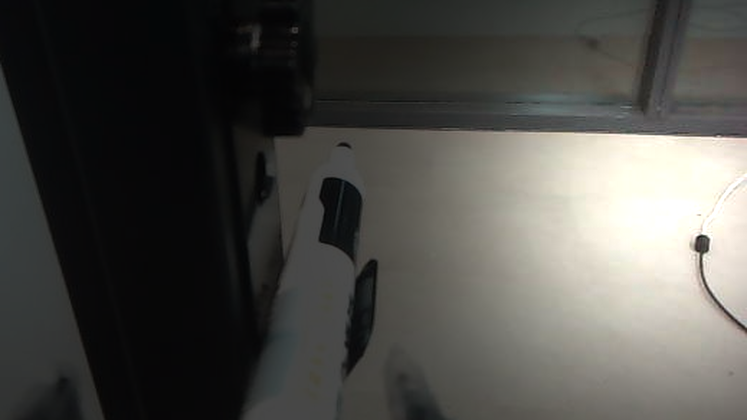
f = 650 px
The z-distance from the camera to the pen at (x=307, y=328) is four inches.
